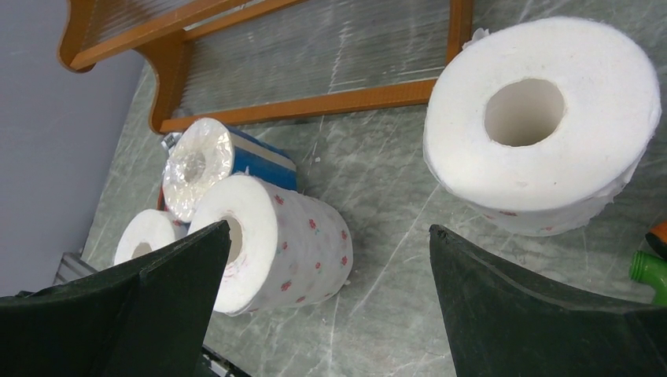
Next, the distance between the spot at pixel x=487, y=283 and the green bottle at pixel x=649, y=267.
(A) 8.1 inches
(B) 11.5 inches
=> A
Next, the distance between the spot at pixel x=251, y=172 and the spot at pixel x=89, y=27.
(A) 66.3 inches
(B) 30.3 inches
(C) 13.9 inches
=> C
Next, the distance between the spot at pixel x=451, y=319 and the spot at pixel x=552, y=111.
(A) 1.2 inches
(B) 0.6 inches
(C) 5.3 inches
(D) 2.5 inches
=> C
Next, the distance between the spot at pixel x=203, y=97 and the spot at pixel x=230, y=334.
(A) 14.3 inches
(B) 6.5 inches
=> A
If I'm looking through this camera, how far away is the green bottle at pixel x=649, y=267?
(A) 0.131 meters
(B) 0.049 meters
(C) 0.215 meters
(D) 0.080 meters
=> C
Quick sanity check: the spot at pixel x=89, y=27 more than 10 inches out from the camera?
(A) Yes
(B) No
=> A
